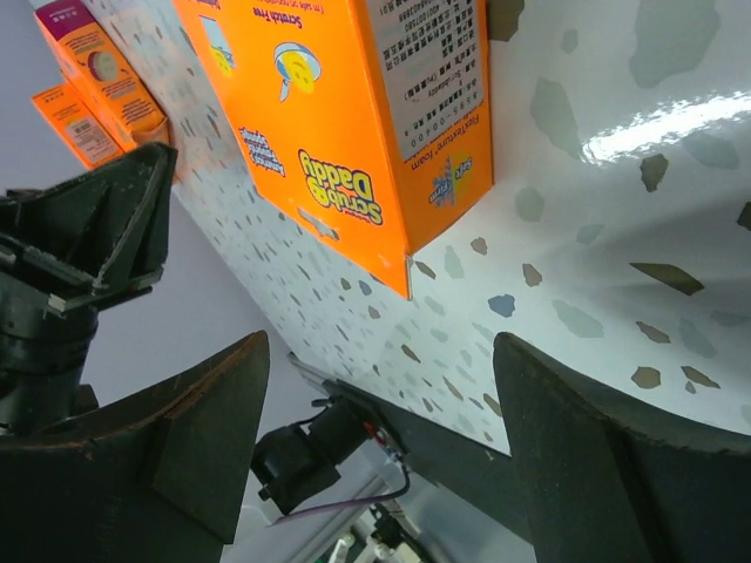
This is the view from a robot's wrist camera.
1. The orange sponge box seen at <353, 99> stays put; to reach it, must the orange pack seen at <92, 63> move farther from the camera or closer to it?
Closer.
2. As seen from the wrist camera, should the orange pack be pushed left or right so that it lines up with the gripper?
Right.
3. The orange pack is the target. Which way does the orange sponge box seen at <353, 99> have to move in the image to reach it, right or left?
Left.
